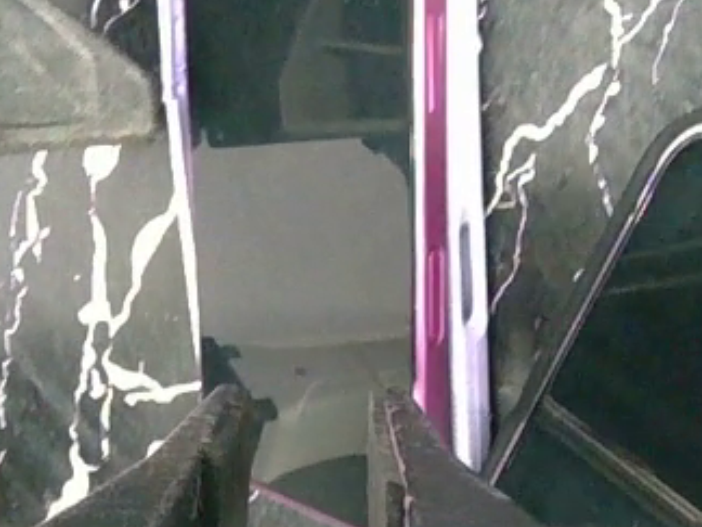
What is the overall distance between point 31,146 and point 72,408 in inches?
4.66

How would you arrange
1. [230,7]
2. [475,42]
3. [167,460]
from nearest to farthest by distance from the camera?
[167,460] < [475,42] < [230,7]

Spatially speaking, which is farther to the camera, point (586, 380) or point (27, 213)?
point (27, 213)

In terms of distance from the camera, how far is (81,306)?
0.890 ft

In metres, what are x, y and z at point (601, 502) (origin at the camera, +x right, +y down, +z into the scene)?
(0.046, 0.044, 0.171)

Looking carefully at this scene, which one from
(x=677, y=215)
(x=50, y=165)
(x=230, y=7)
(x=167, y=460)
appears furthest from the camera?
(x=50, y=165)

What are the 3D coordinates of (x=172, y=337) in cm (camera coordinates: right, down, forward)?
(-4.7, 2.0, 24.9)

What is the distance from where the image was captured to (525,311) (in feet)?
0.607

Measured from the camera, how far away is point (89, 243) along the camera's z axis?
0.863ft

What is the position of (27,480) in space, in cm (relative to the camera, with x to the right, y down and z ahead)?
(-10.7, 7.2, 30.7)

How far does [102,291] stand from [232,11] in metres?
0.098

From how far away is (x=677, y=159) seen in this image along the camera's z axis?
5.95 inches

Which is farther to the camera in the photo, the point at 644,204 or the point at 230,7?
the point at 230,7

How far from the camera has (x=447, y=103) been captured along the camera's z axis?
0.176 metres

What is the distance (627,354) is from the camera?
0.531 ft

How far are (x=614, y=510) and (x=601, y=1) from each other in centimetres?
9.1

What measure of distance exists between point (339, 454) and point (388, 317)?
3.5 cm

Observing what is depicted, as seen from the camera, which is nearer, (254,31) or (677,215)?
(677,215)

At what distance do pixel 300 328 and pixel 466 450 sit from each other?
0.045 metres

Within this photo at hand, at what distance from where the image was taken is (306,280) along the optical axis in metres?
0.202

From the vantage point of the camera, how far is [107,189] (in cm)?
25.4

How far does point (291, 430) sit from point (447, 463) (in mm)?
111

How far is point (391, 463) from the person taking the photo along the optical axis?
0.109 meters
